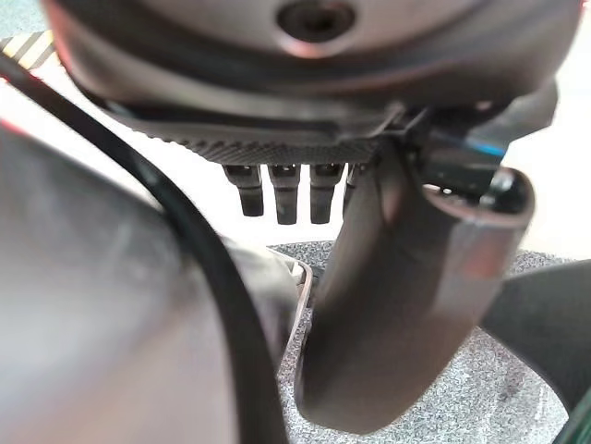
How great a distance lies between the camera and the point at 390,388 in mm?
100

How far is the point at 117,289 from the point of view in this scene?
2.81 inches

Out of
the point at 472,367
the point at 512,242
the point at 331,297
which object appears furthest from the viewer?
the point at 472,367

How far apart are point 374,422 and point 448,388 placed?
513 mm

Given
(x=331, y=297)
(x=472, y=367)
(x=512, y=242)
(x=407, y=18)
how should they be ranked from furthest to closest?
(x=472, y=367) → (x=331, y=297) → (x=512, y=242) → (x=407, y=18)

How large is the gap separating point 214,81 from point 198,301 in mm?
57

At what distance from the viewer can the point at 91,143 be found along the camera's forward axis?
86mm

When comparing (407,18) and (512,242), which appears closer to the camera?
(407,18)

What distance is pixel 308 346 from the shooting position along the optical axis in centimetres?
11.4

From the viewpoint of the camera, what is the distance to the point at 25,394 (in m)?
0.064

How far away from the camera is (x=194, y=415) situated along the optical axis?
0.250 feet

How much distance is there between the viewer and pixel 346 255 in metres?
0.085

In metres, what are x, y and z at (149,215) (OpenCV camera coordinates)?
(-0.046, -0.006, 0.080)

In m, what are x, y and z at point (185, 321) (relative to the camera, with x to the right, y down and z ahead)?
(-0.035, 0.024, 0.078)

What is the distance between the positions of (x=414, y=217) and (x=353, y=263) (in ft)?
0.080

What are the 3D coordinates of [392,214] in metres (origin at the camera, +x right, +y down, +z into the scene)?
(0.020, -0.005, 0.068)

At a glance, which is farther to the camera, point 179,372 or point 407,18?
point 179,372

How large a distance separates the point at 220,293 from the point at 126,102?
52 mm

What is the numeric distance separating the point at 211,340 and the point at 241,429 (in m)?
0.026

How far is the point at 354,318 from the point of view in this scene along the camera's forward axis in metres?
0.086

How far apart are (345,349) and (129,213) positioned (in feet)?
0.252

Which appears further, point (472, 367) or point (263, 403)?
point (472, 367)

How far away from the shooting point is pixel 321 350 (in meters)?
0.102
